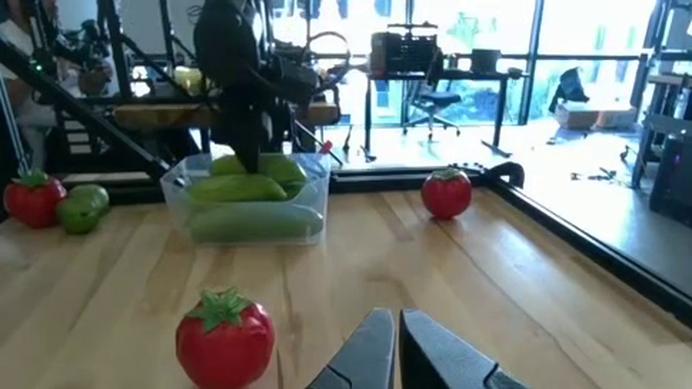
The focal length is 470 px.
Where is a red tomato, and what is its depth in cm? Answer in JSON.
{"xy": [225, 333], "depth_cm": 30.5}
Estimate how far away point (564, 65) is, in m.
3.96
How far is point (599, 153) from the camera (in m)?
3.81
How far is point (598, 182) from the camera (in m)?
3.53
